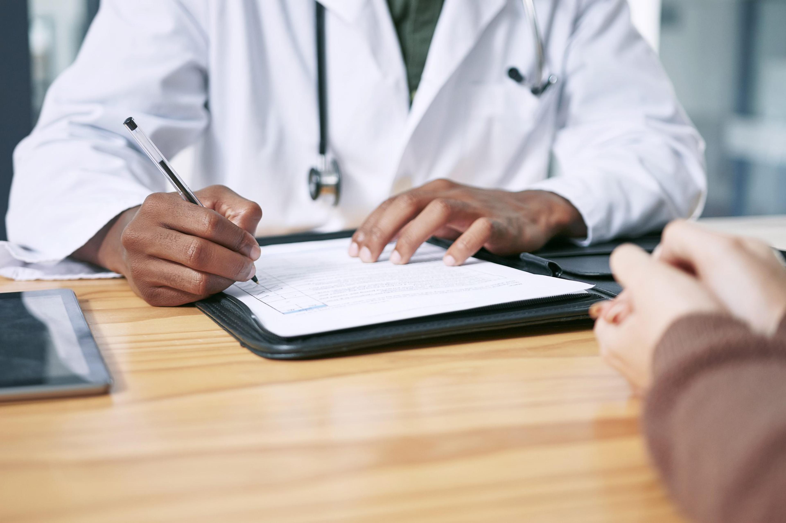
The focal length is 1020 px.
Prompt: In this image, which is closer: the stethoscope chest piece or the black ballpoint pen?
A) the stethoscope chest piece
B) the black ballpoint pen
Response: B) the black ballpoint pen

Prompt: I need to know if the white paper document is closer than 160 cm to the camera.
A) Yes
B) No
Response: A) Yes

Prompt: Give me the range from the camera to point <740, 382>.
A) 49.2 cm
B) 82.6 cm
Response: A) 49.2 cm

